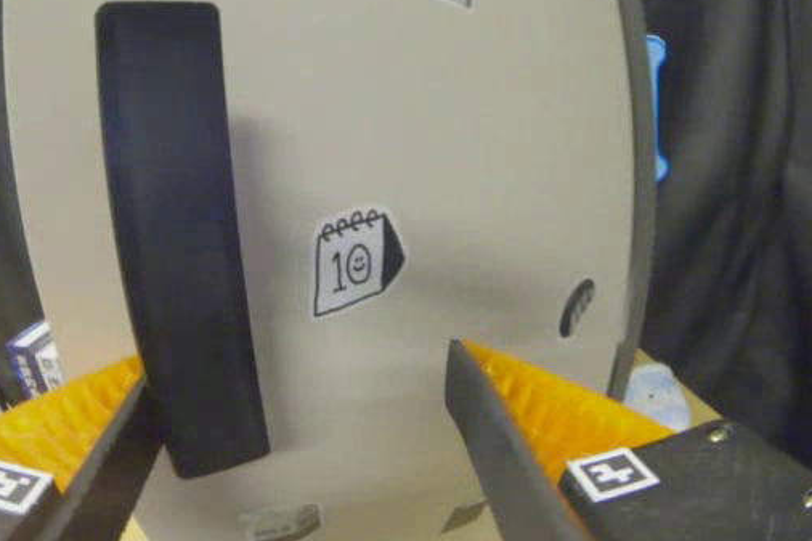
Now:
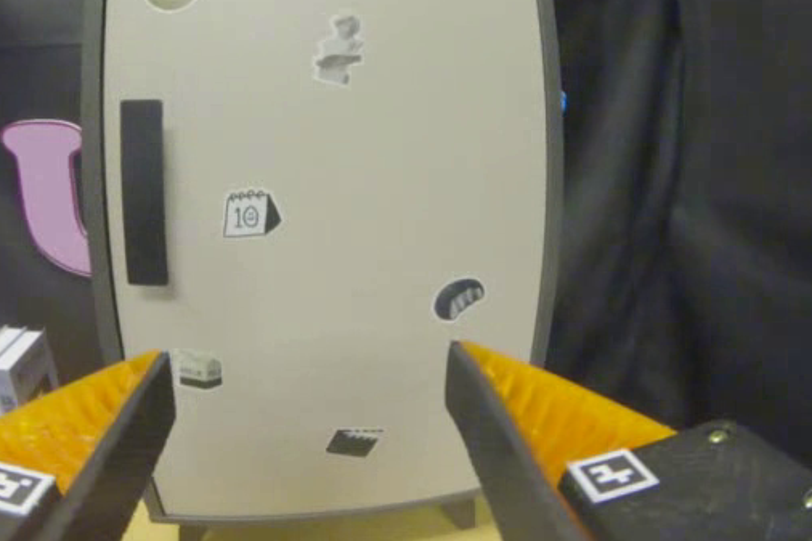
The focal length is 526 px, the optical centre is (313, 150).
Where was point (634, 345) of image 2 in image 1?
[746, 319]
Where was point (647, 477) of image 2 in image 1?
on the gripper
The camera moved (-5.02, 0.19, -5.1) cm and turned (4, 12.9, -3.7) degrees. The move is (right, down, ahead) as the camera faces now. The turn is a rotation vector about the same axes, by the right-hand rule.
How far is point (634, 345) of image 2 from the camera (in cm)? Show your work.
In image 1: (746, 319)
Lens distortion: too large to triangulate
Depth ≈ 107.2 cm
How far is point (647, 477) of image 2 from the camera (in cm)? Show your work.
In image 1: it moves with the camera, so can't triangulate
Depth ≈ 6.1 cm
